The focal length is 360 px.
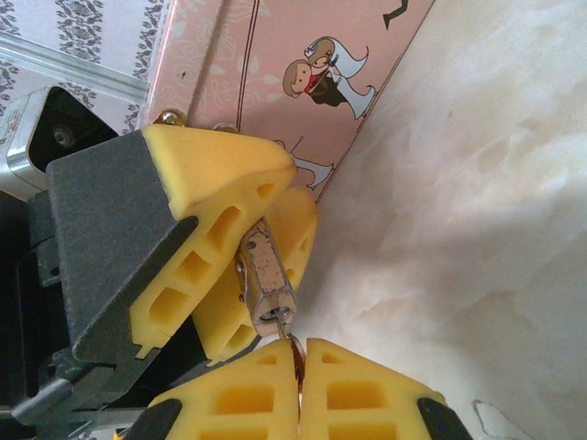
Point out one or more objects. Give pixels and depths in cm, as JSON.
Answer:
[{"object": "key", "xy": [294, 342], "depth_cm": 8.9}, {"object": "pink tin", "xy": [304, 92], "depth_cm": 13.3}, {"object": "bench", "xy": [477, 230], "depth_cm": 9.9}, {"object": "padlock", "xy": [268, 280], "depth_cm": 9.1}]

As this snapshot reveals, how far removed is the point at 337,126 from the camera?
5.91 inches

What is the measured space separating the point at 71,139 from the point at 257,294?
113mm

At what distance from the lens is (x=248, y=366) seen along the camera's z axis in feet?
0.251

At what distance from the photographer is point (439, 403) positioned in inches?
2.45

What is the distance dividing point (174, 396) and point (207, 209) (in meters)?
0.040

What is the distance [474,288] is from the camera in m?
0.096

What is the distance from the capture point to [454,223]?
0.106m

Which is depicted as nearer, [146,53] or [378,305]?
[378,305]

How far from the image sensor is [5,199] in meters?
0.106

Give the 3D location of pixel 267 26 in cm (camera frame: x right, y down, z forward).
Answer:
(-0.8, -6.2, 11.2)

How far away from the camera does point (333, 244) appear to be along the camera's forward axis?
0.160 metres

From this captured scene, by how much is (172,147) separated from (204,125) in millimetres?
36

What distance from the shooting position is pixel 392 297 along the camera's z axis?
12.2 cm

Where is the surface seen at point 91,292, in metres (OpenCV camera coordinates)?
(-0.045, 0.015, 0.079)

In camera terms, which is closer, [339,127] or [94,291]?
[94,291]

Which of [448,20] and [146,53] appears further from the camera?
[146,53]
